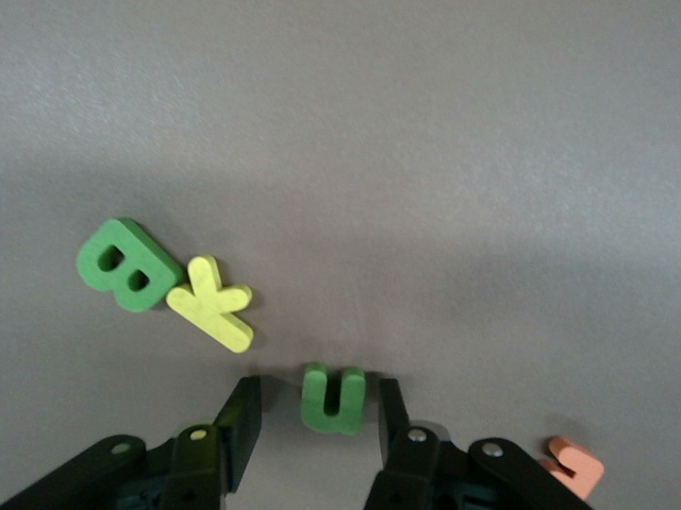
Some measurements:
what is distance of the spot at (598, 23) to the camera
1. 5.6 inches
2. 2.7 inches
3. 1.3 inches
1.
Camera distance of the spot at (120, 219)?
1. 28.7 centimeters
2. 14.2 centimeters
2.
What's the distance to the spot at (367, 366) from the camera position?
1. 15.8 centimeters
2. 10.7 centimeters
1.
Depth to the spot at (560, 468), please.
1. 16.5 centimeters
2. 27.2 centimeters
1.
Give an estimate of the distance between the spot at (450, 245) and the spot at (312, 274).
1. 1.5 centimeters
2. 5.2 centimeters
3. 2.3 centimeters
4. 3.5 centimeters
2.
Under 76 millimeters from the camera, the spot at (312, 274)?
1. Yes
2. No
2.
